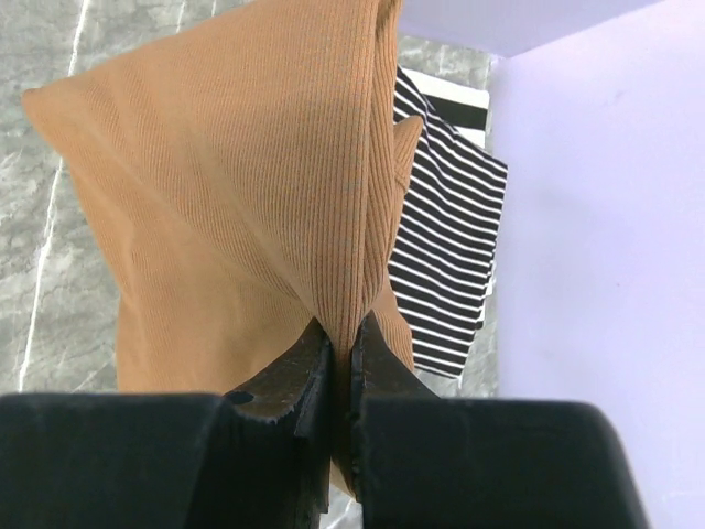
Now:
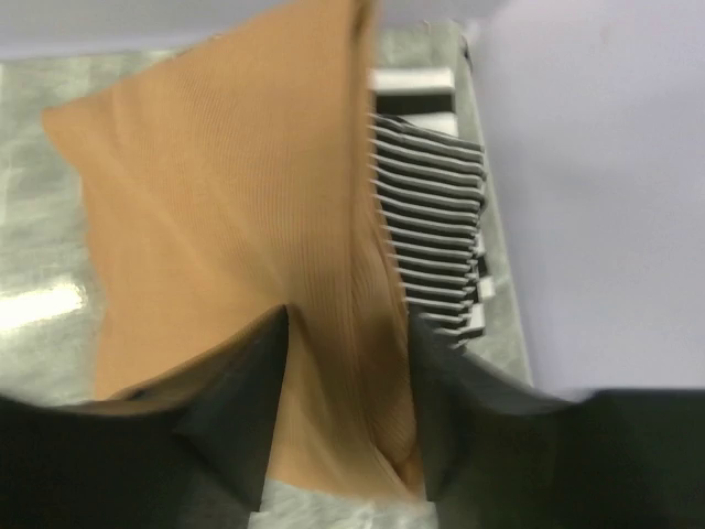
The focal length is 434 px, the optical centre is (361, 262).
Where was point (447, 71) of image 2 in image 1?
[486, 94]
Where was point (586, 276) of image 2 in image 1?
[567, 286]
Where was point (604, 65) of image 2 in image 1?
[615, 120]
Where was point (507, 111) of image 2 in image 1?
[514, 140]
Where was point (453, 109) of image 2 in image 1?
[484, 128]
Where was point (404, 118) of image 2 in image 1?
[453, 126]
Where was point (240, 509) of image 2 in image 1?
on the gripper
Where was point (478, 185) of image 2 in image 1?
[501, 197]
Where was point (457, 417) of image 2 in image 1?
on the gripper
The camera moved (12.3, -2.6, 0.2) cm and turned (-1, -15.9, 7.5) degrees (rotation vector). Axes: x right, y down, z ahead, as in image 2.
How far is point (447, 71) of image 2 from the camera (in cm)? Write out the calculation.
In image 1: (486, 94)
Lens distortion: small
Without the rotation = (486, 94) rotated by (1, 15.9, -7.5) degrees = (605, 38)
Parallax in x = 605 - 447 = 158 px
Pixels from centre = 605 - 361 = 244 px
Depth = (focal length * move right - pixels from centre * move ahead) / parallax = (434 * 12.3 - 244 * 0.2) / 158 = (5338.2 - 48.8) / 158 = 5289.4 / 158 = 33.5 cm
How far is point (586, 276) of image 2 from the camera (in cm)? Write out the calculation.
In image 1: (567, 286)
Lens distortion: small
Without the rotation = (567, 286) rotated by (1, 15.9, -7.5) degrees = (743, 241)
Parallax in x = 743 - 586 = 157 px
Pixels from centre = 743 - 361 = 382 px
Depth = (focal length * move right - pixels from centre * move ahead) / parallax = (434 * 12.3 - 382 * 0.2) / 157 = (5338.2 - 76.4) / 157 = 5261.8 / 157 = 33.5 cm
